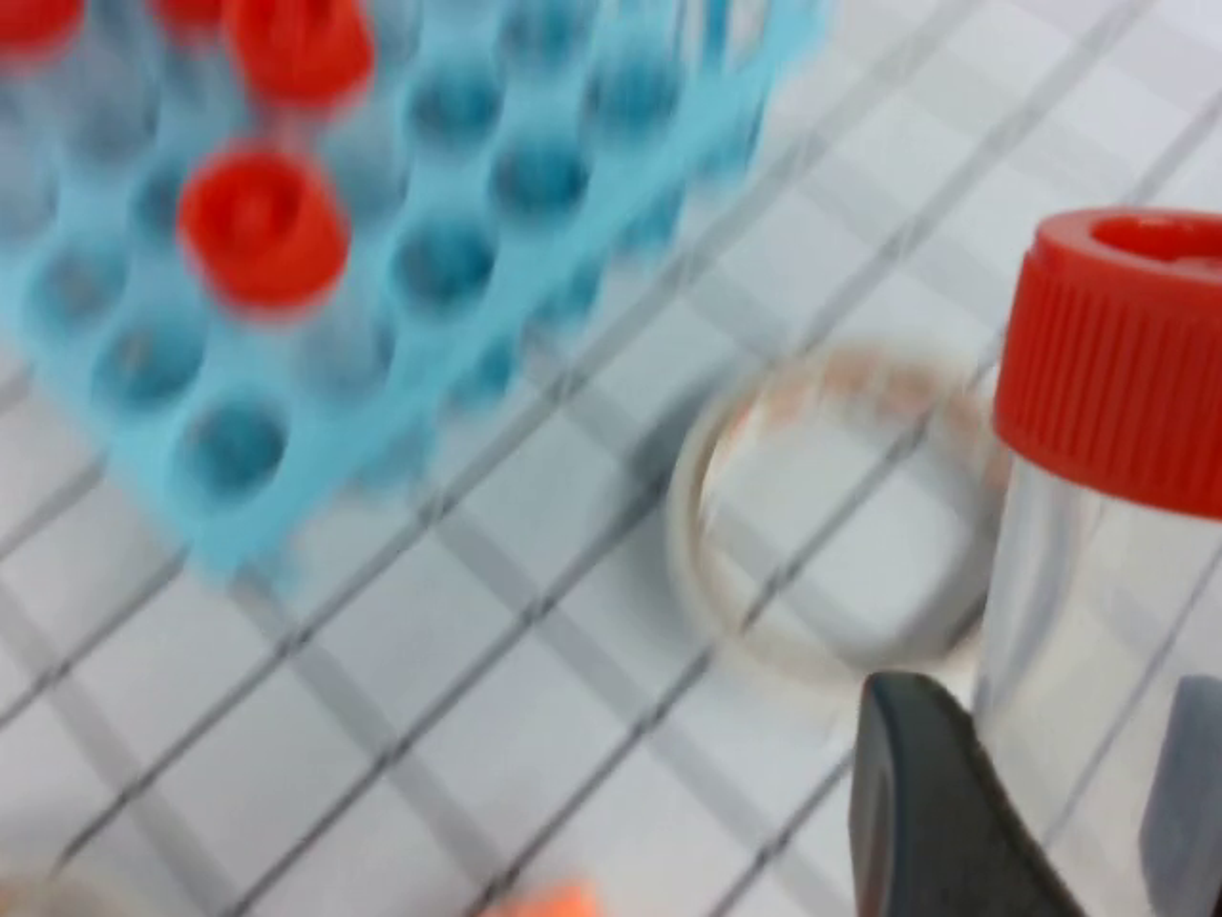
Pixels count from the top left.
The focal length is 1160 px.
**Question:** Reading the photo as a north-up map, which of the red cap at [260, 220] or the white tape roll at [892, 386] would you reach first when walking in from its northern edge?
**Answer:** the red cap

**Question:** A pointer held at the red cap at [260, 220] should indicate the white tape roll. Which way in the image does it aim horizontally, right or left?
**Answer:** right

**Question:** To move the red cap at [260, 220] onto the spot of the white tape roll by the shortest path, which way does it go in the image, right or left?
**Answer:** right

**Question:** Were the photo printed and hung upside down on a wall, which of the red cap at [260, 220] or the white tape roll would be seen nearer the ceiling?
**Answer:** the white tape roll

